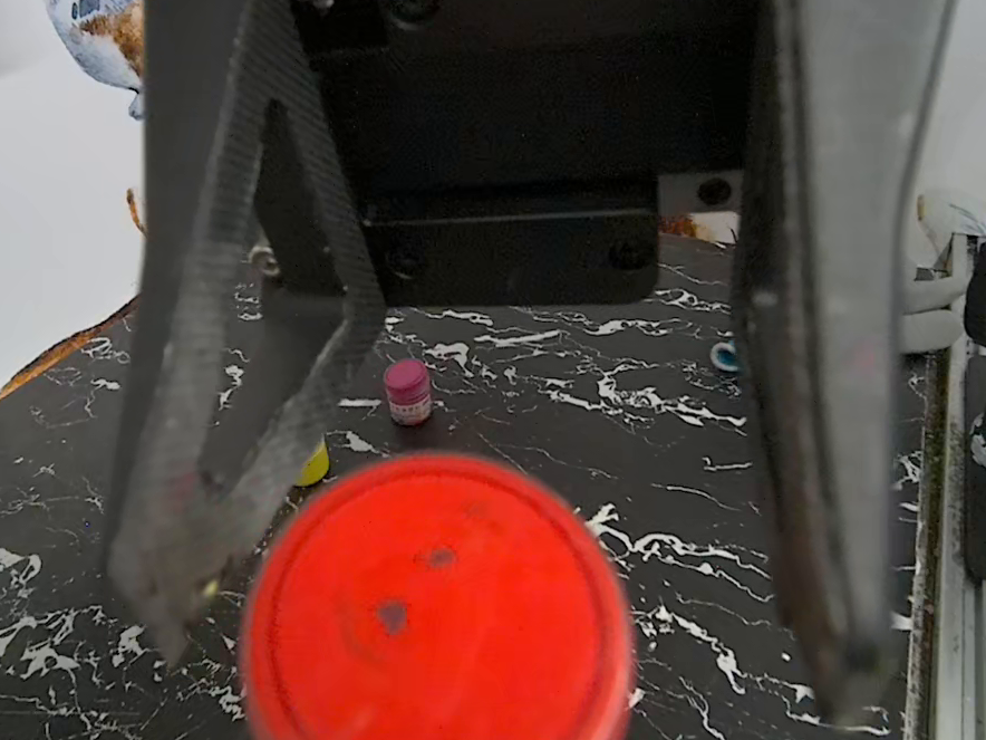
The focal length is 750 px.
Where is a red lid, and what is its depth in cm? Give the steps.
Position in the image: (434, 651)
Edge pixels: (240, 652), (621, 737)
Size in pixels = √((621 − 240)² + (737 − 652)²) = 390 px
Physical size ≈ 3.0 cm
Distance = focal length × physical size / size in pixels = 750 × 3.0 / 390 = 5.8 cm
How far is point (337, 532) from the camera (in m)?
0.066
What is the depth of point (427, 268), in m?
0.133
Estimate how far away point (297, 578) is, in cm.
6.3
